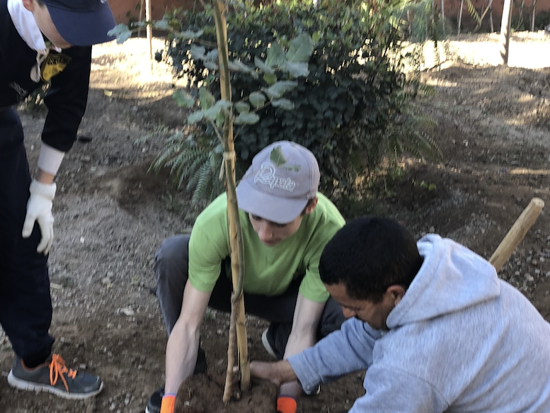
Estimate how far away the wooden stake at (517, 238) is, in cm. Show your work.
Opposite edges: (540, 198), (493, 266)
Physical size ≈ 24.5 cm
Size in pixels = √((540 - 493)² + (266 - 198)²) = 83 px
Focal length ≈ 760 px
Depth = focal length × physical size / size in pixels = 760 × 24.5 / 83 = 224.3 cm
